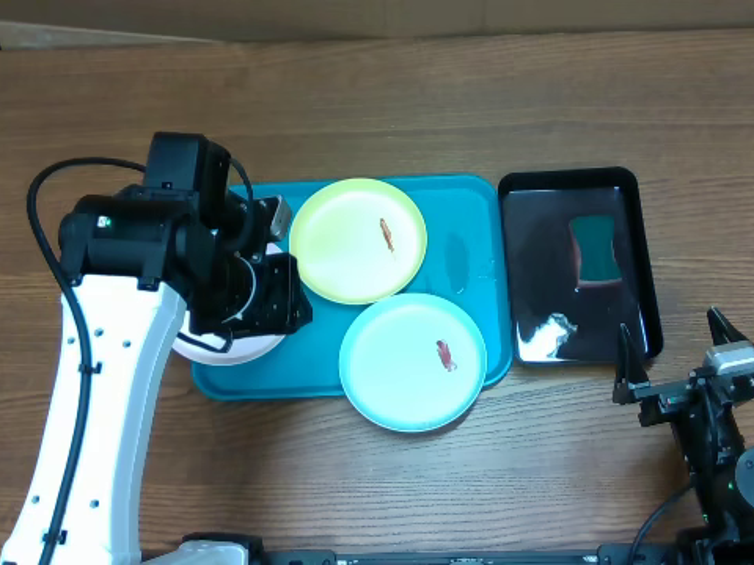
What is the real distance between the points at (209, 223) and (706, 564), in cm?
52.0
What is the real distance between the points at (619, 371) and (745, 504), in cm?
18.7
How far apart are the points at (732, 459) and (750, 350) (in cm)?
13.6
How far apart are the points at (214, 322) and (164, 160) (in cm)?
15.9
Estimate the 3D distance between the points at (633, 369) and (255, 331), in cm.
36.2
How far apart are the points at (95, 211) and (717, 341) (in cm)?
60.6
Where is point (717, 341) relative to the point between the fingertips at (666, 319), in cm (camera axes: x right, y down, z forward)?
5.3, 2.3, 0.2
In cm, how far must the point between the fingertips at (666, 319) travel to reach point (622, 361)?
6.5
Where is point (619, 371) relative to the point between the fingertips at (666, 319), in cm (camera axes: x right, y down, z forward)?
-5.1, 5.3, -0.6
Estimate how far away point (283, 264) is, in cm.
61.8
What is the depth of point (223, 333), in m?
0.630
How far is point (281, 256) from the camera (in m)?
0.621
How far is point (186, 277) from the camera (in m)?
0.485
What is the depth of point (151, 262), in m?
0.446
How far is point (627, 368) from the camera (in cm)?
70.1
